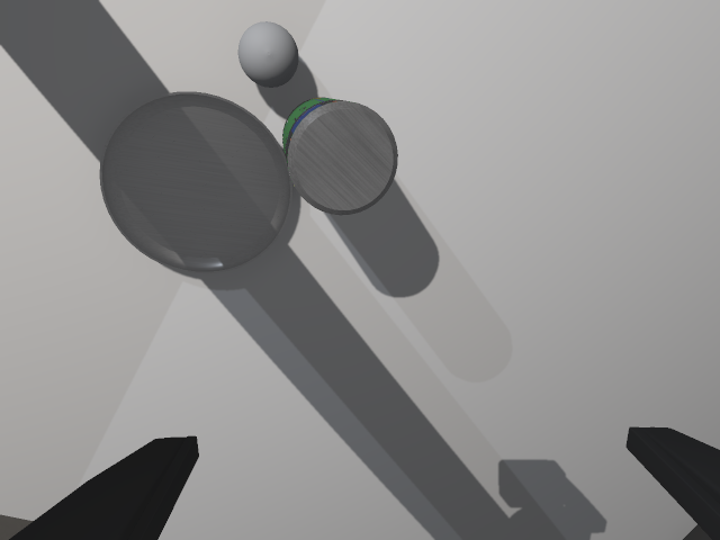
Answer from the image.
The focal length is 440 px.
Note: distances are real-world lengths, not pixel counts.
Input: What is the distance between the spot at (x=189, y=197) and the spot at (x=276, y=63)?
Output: 131 mm.
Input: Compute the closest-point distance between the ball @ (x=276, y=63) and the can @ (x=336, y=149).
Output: 19 mm.
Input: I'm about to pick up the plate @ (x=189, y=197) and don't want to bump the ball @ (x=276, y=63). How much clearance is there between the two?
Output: 21 mm.
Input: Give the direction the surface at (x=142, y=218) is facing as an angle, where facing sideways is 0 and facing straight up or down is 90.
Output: 90 degrees.
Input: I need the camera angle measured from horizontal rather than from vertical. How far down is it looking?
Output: 65 degrees.
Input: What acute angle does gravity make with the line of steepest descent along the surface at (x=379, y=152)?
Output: 90 degrees.
